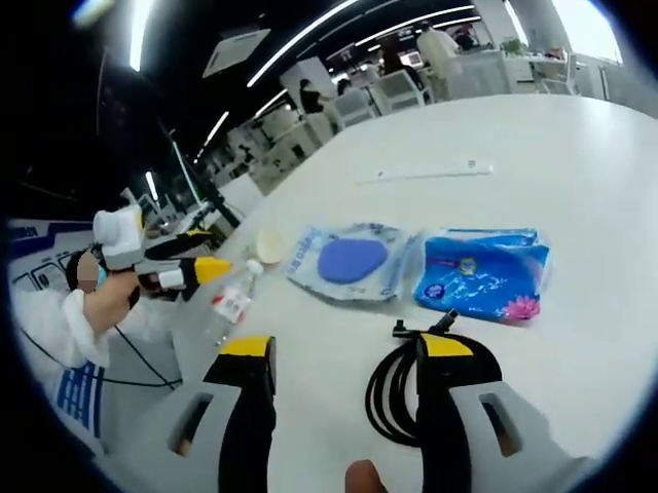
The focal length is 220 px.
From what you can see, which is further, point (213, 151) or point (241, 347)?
point (213, 151)

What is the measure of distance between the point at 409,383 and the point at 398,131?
0.68m

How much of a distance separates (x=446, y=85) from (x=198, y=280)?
63.84 inches

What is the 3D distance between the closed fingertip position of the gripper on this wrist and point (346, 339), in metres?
0.10

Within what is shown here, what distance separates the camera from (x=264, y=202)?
0.76m

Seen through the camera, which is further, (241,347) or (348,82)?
(348,82)

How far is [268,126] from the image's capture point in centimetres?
419.6

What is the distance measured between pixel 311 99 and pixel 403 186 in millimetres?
3527

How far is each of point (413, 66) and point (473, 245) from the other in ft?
10.96

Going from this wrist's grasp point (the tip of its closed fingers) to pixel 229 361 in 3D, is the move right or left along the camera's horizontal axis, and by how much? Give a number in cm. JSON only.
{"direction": "left", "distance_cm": 5.9}

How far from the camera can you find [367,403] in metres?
0.14

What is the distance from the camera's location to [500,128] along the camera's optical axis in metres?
0.35

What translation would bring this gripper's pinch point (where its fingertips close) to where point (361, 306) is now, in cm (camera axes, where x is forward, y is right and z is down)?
(11.2, 1.2, 2.0)

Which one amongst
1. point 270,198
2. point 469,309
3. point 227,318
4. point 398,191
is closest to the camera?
point 469,309

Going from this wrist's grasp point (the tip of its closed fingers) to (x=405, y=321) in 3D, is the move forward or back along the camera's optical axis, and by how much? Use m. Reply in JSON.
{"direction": "forward", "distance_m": 0.071}

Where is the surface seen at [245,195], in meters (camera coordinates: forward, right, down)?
(2.031, -0.967, -0.459)

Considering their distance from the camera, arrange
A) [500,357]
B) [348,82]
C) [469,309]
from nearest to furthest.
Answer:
1. [500,357]
2. [469,309]
3. [348,82]

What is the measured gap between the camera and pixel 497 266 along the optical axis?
6.66 inches

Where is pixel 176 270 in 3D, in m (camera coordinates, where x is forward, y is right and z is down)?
(0.204, -0.196, 0.036)

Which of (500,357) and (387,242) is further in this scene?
(387,242)

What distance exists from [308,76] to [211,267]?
5015mm

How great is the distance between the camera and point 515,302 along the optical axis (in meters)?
0.14

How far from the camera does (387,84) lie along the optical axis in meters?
2.06

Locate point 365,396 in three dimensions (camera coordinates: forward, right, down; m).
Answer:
(0.147, 0.021, 0.131)

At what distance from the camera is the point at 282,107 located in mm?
4061

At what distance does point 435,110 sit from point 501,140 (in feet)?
1.39

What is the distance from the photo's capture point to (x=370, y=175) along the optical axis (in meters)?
0.48
